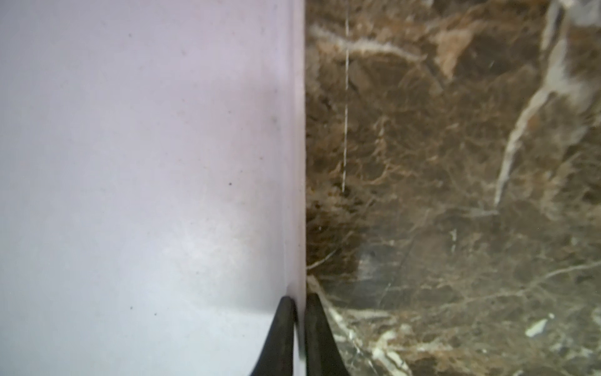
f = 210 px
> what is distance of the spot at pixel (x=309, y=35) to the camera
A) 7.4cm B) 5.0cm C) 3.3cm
A
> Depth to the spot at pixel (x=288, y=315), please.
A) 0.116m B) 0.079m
B
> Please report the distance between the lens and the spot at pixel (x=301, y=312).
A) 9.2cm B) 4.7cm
A
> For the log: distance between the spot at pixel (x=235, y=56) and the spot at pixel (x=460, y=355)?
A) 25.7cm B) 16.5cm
B
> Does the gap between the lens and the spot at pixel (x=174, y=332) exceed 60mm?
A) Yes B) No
A
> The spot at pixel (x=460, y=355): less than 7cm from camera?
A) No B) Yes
A
